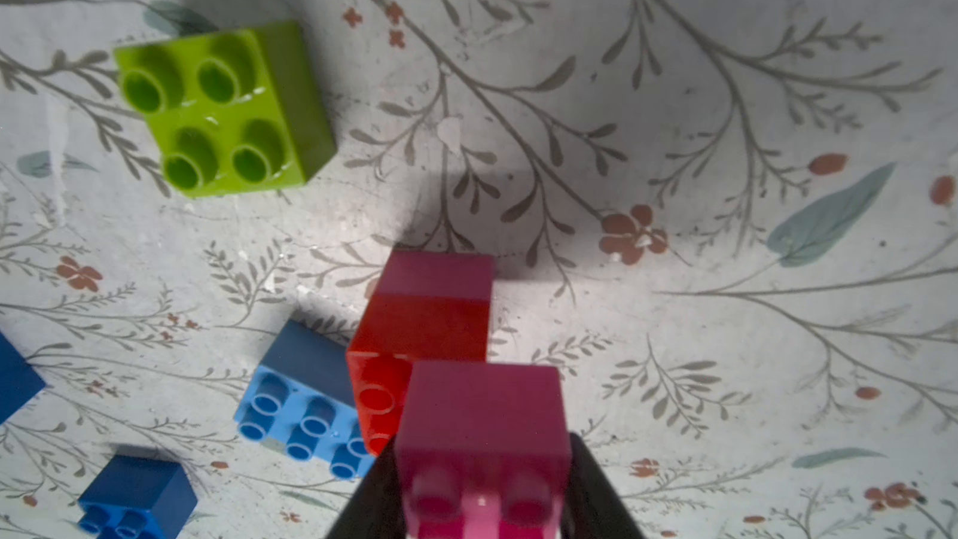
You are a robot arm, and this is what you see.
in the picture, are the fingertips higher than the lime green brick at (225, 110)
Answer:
No.
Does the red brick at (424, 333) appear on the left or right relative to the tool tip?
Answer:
Left.
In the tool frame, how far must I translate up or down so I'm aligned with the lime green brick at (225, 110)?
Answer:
2.7 inches up.
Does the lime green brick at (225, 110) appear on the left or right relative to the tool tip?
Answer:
Left.
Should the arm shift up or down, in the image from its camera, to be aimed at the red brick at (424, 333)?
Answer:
Up.
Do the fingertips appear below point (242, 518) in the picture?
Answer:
No.
